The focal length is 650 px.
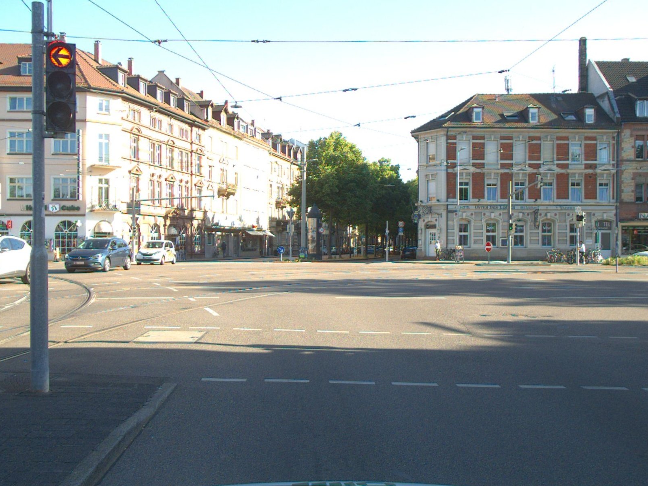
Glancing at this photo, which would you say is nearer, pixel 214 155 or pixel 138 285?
pixel 138 285

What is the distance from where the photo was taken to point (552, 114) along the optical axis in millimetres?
60042

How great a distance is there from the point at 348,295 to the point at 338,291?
3.37 ft

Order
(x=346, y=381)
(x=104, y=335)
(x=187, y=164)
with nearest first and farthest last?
(x=346, y=381) → (x=104, y=335) → (x=187, y=164)

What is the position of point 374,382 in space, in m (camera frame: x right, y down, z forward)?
(0.55, 1.43, 7.09)

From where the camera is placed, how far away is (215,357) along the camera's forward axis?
8183mm

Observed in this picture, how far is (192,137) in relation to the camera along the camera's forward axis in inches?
2879

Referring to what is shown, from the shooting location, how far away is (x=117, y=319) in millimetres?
11526

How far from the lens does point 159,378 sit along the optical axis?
6981 mm

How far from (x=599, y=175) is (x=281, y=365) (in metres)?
57.1

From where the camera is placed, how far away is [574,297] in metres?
17.5

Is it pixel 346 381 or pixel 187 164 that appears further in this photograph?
pixel 187 164

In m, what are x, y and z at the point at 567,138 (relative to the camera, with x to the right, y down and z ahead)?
(21.59, -8.86, 58.57)

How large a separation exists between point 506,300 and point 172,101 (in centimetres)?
6117

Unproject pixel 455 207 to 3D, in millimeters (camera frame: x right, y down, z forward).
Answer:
(11598, -2987, 57992)

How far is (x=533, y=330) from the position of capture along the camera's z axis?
11508mm

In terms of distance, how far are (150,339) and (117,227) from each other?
169 ft

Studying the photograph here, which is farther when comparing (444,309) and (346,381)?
(444,309)

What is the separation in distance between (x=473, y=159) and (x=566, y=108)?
35.2ft

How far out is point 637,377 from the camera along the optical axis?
25.2 ft

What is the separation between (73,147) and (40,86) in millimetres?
54757

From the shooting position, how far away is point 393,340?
997 centimetres

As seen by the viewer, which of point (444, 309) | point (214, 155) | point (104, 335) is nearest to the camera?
point (104, 335)
